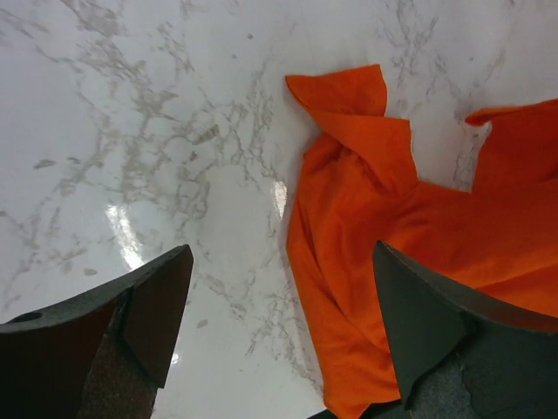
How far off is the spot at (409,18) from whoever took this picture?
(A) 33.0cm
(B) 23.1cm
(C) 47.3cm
(A) 33.0cm
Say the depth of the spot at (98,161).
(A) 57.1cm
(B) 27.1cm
(B) 27.1cm
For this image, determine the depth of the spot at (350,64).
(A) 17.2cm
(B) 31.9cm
(B) 31.9cm
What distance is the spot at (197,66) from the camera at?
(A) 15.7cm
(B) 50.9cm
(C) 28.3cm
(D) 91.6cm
(C) 28.3cm
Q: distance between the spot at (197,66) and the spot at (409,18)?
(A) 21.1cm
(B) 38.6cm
(A) 21.1cm
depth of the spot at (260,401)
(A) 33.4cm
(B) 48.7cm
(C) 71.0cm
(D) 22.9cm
(A) 33.4cm
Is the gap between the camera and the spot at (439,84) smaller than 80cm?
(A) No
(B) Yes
(B) Yes
